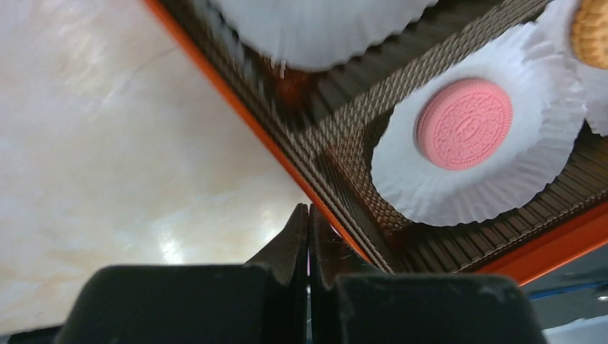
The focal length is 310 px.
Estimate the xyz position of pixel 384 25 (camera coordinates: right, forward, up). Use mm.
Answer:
(31, 125, 60)

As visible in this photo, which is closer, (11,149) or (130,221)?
(11,149)

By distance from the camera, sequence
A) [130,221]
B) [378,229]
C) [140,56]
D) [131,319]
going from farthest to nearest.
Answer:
[378,229] → [130,221] → [140,56] → [131,319]

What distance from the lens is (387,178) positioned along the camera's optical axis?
0.544 ft

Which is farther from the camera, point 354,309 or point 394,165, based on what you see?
point 394,165

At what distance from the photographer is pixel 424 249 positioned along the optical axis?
187mm

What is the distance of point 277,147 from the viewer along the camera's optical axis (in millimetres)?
122

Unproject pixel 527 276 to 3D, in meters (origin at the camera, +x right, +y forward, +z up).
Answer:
(0.115, 0.161, -0.055)

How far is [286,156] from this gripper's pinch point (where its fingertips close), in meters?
0.037

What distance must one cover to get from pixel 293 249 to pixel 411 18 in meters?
0.103

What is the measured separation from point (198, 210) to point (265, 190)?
3.4 centimetres

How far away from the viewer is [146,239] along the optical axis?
0.156 m

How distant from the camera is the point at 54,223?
14.2 cm

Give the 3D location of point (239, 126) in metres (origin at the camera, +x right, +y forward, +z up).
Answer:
(-0.030, 0.135, 0.020)

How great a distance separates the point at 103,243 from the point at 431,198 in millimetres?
177

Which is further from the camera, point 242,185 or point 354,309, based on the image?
point 242,185

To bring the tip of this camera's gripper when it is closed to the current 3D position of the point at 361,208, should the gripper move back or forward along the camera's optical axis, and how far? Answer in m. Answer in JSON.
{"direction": "forward", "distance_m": 0.019}

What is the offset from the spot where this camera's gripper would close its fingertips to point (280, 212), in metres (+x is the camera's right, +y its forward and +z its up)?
(-0.015, 0.014, -0.002)

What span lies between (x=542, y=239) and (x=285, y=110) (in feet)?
0.504

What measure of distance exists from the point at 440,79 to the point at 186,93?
11.0cm

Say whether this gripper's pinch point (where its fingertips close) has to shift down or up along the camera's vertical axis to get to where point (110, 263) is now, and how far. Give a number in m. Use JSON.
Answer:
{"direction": "down", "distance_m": 0.028}

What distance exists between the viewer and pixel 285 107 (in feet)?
0.427

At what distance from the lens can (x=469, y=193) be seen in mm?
182

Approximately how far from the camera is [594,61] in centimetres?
14.5

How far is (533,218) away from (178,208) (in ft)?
0.622

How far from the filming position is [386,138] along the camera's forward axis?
15.2 centimetres

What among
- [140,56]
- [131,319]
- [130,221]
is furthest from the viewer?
[130,221]
